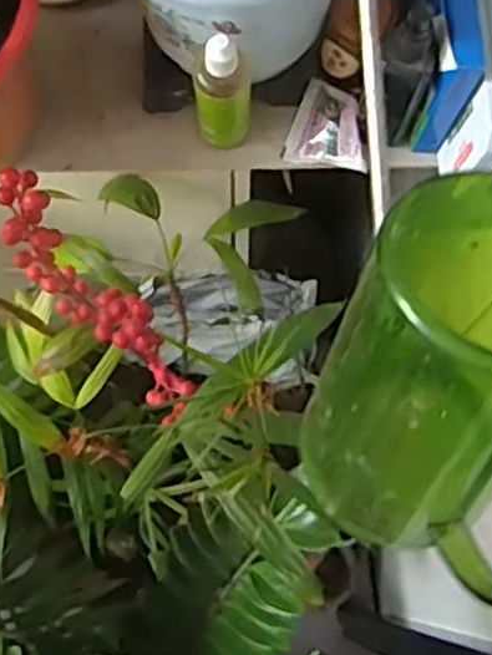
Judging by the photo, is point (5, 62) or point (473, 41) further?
point (473, 41)

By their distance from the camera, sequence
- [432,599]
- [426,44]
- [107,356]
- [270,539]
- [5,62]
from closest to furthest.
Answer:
[5,62], [426,44], [270,539], [107,356], [432,599]

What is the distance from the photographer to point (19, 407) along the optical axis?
0.574m

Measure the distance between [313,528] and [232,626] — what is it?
0.179 meters

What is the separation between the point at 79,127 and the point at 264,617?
54.3 centimetres

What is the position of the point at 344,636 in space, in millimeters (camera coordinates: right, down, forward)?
(146, 465, 1292)

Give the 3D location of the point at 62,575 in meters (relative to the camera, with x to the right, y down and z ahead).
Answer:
(-0.186, 0.249, 0.838)

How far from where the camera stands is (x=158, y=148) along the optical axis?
1.986ft

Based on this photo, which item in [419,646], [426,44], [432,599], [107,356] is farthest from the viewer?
[419,646]

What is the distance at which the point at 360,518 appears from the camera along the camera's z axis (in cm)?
40.7

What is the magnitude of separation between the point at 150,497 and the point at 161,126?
466mm

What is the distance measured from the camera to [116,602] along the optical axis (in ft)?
2.854

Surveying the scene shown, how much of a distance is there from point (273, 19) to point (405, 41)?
0.278ft

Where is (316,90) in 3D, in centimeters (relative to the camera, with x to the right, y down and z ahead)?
(5.2, -17.5, 60.0)

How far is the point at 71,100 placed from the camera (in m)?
0.602

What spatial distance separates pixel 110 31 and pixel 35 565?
0.525m

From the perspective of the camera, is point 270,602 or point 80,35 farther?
point 270,602

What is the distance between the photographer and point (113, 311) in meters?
0.584

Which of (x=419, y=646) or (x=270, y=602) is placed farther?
(x=419, y=646)

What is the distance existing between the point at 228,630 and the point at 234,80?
61.8 centimetres

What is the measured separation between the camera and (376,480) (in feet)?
1.204

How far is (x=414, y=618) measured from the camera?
0.913 meters

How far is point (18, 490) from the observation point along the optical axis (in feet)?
2.674
